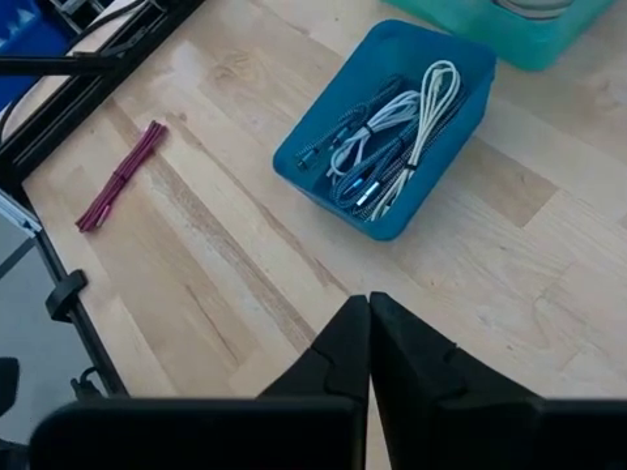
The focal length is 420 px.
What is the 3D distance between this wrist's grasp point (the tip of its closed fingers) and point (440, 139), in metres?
0.272

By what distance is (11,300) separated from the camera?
1849 mm

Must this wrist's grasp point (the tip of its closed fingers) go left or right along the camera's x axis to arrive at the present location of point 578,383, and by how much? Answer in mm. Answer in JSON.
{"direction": "right", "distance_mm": 179}

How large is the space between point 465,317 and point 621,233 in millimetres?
137

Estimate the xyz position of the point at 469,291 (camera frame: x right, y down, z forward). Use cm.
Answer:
(13.0, 4.7, 35.1)

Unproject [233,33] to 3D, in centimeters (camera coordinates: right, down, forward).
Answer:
(-11.1, -27.8, 58.6)

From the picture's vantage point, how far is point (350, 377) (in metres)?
0.063

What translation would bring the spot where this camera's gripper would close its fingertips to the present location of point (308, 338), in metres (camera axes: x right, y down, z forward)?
(-0.017, 0.075, 0.277)

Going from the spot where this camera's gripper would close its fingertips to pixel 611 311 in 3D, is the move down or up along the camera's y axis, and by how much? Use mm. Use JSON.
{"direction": "down", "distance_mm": 38}

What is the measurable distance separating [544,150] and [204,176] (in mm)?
360

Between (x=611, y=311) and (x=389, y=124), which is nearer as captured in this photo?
(x=611, y=311)

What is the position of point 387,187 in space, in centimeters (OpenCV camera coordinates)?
(6.9, -4.4, 39.3)

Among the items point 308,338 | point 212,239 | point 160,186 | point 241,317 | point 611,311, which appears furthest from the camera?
point 160,186

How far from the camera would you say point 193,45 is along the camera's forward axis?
0.608 meters

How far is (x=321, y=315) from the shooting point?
390 millimetres

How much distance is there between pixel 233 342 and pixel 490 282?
0.242 metres

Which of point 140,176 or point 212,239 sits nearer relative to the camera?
point 212,239

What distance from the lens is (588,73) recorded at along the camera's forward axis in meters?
0.382

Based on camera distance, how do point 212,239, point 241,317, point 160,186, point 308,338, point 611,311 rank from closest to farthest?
1. point 611,311
2. point 308,338
3. point 241,317
4. point 212,239
5. point 160,186

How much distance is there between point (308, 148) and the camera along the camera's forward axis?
407 mm

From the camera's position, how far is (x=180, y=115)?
56.1cm

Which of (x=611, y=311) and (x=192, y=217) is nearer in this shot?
(x=611, y=311)

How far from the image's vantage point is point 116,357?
45.7 cm

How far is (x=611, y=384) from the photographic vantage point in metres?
0.292

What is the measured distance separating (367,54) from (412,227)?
174 mm

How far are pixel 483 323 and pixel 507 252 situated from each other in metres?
0.063
